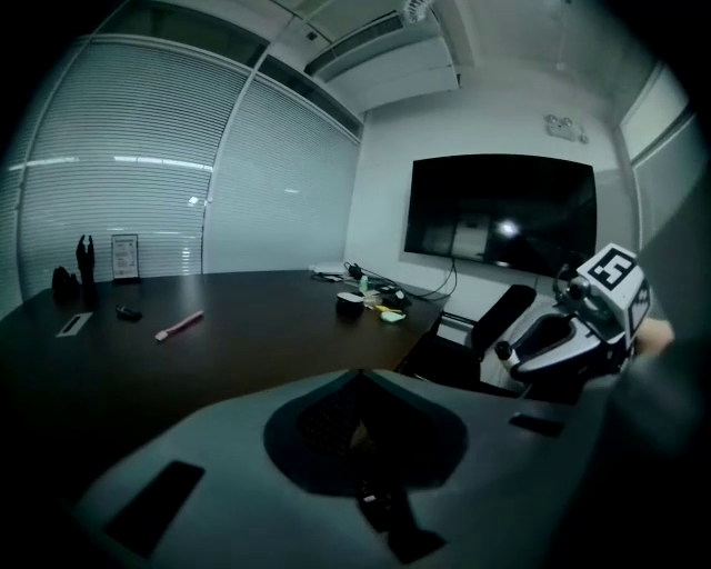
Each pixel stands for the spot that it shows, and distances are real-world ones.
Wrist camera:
Judging from the image, how far is the spot at x=392, y=142 from the spot at x=438, y=253?
1.266 m
The spot at x=450, y=323 and the spot at x=208, y=313: which one is nearer to the camera?
the spot at x=208, y=313
Checking: how far is the spot at x=320, y=299 from the spot at x=469, y=393?
0.718 m
Need depth of the spot at x=392, y=142 from the camera.
1.359 m
